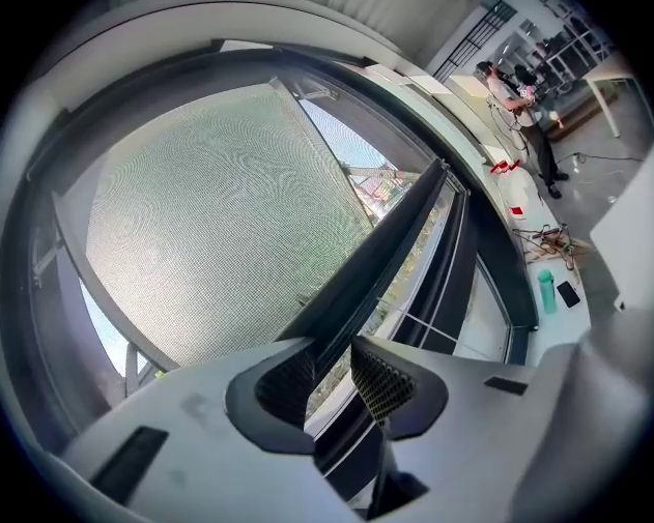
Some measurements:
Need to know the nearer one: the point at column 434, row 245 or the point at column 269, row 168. point at column 434, row 245
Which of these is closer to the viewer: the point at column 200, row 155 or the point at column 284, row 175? point at column 200, row 155
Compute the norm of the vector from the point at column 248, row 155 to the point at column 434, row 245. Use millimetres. 522
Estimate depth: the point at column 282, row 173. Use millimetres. 447
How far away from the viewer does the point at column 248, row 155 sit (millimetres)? 384
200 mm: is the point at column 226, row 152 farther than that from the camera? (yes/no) yes
